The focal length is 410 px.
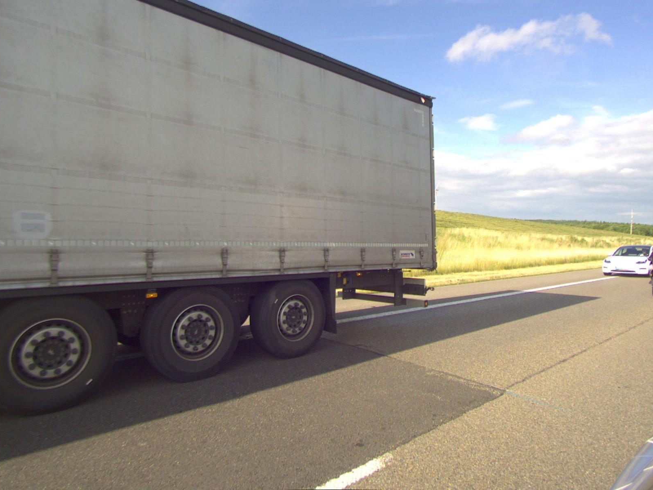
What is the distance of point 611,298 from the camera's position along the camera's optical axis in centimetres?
1068

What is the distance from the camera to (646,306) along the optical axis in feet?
30.5

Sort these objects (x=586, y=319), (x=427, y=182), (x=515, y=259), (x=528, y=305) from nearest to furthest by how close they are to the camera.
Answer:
(x=427, y=182) → (x=586, y=319) → (x=528, y=305) → (x=515, y=259)

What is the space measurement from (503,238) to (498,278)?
3685cm

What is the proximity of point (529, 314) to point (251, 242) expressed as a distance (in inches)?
247

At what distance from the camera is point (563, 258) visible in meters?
29.1

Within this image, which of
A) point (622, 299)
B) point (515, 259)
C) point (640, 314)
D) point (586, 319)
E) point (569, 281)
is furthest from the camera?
point (515, 259)

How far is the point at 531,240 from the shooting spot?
175 ft

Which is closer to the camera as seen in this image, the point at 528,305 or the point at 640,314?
the point at 640,314

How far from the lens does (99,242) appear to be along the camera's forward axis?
3748 mm

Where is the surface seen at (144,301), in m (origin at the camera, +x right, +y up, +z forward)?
(-1.98, -0.59, 4.46)

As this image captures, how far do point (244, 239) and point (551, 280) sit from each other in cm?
1479

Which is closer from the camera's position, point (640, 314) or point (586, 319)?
point (586, 319)

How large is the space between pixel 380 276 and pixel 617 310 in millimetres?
5708

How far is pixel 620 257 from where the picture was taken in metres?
18.5

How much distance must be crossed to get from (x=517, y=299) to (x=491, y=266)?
13.2 m

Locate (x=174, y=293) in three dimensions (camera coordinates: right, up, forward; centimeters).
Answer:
(-161, -49, 432)

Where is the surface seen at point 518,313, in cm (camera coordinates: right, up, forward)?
(397, -137, 832)

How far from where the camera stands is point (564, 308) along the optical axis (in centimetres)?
890

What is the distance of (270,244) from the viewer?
16.4ft

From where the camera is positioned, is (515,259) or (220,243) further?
(515,259)

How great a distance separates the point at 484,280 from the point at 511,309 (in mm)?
7796

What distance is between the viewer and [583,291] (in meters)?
12.1
